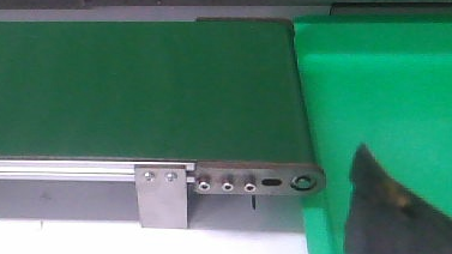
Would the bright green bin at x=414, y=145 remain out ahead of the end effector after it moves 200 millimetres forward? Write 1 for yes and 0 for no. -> 1
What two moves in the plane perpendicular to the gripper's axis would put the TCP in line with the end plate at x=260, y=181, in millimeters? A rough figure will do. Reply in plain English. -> Aligning the claw with the end plate at x=260, y=181 in the gripper's own frame takes 71 millimetres to the right and 133 millimetres down.
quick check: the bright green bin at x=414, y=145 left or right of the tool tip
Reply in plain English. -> Relative to the gripper, the bright green bin at x=414, y=145 is on the right.
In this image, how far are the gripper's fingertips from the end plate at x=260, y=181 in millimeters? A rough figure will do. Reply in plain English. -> Measured at the fingertips, my distance to the end plate at x=260, y=181 is 271 millimetres.
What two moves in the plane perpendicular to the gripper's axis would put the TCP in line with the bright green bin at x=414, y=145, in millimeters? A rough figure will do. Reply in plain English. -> The in-plane displacement from the gripper axis to the bright green bin at x=414, y=145 amounts to 206 millimetres to the right and 154 millimetres down.
